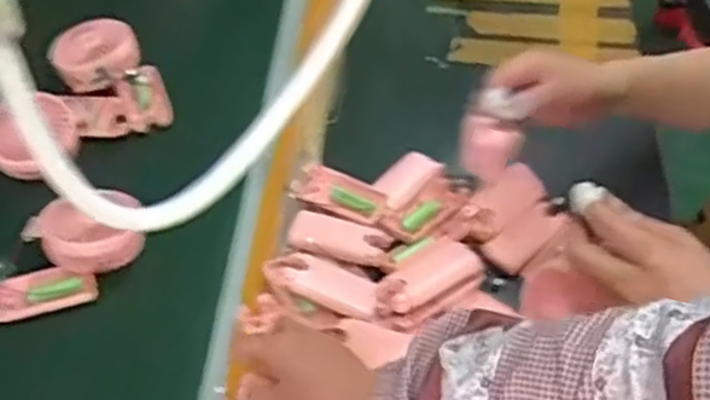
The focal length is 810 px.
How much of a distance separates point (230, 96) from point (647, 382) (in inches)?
37.06

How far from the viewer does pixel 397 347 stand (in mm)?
718

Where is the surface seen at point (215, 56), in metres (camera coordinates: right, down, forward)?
(-0.201, -0.206, 1.187)

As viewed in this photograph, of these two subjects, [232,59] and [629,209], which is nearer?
[629,209]

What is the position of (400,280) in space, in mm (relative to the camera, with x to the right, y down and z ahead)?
(42, 75, 750)

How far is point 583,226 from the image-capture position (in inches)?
22.73

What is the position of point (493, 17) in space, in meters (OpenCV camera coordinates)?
(0.181, -0.238, 1.099)

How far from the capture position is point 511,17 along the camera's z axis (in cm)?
109.9

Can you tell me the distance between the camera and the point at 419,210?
2.751 ft

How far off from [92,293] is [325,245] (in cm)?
22.6

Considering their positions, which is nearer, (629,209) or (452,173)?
(629,209)

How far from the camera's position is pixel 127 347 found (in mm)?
769

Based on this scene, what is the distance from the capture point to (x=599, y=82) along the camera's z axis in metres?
0.765

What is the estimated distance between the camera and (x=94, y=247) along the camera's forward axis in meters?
0.742

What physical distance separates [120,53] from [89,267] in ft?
0.986

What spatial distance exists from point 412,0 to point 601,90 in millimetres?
420

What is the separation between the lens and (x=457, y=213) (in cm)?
84.1

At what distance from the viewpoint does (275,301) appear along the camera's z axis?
0.739 m

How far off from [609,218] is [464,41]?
554 mm

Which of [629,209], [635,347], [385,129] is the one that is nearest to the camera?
[635,347]

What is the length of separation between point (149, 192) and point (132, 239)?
0.562 ft

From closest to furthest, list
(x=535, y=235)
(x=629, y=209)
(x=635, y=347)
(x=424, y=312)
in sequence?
1. (x=635, y=347)
2. (x=629, y=209)
3. (x=424, y=312)
4. (x=535, y=235)

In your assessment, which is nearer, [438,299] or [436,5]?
[438,299]
